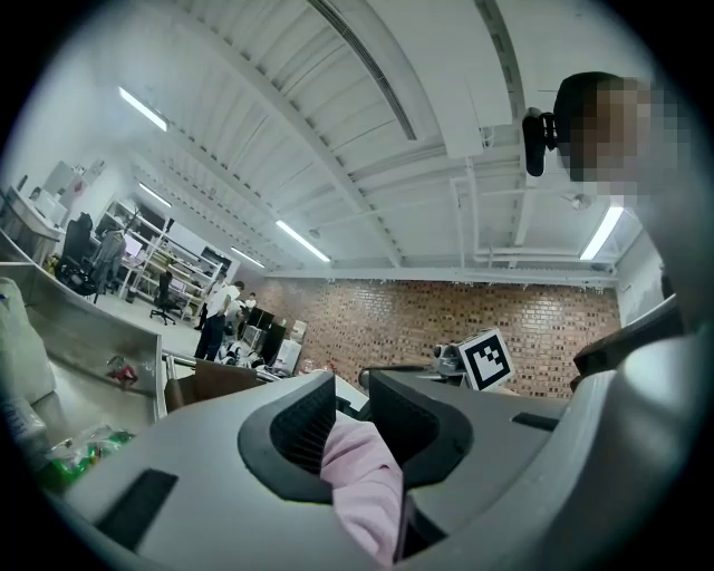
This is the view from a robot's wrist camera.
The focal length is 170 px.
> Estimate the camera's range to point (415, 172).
about 1.5 meters
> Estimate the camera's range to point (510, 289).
about 1.8 meters
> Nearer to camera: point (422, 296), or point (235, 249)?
point (422, 296)
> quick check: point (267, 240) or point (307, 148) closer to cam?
point (307, 148)
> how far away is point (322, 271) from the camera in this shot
about 4.2 meters
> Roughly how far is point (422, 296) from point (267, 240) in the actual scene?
about 4.0 meters
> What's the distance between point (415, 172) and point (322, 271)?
about 3.1 meters
